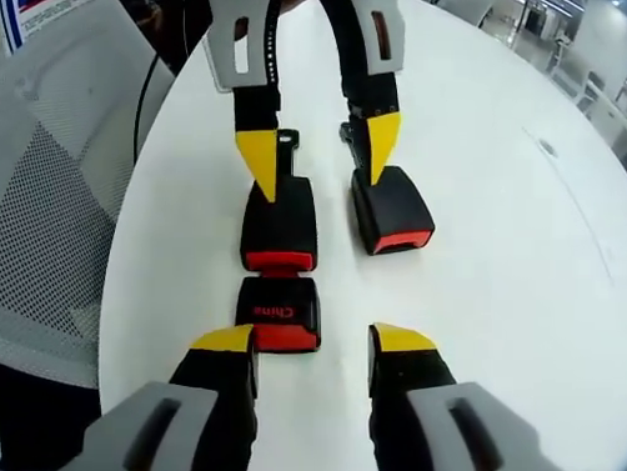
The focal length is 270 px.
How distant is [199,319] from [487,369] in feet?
0.714

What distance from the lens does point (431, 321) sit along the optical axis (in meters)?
0.174

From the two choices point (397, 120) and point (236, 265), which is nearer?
point (397, 120)

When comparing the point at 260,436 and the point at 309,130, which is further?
the point at 309,130

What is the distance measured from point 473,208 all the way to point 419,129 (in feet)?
0.397

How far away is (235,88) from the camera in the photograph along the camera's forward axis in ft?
0.346

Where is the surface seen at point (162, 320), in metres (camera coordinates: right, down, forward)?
(-0.104, 0.061, 0.157)

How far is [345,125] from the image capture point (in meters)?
0.271

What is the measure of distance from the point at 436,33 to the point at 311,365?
79.0 centimetres

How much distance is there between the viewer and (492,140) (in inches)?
11.77

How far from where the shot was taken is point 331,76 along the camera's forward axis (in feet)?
1.117

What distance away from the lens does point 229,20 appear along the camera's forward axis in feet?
0.270

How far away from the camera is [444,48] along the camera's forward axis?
445 millimetres

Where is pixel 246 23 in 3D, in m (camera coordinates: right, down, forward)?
(-0.029, -0.094, 0.087)

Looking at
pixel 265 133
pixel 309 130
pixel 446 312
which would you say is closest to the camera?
pixel 265 133

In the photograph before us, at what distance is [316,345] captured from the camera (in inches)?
5.81

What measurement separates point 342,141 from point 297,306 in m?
0.188

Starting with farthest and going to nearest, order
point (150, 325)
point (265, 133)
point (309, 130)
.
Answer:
point (309, 130), point (150, 325), point (265, 133)

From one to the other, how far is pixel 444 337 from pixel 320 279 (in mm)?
103

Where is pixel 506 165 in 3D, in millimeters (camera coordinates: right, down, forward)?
(262, -88, 279)

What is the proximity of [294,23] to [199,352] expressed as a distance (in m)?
0.695

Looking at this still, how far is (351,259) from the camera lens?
19.6 cm

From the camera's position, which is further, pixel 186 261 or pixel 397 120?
pixel 186 261
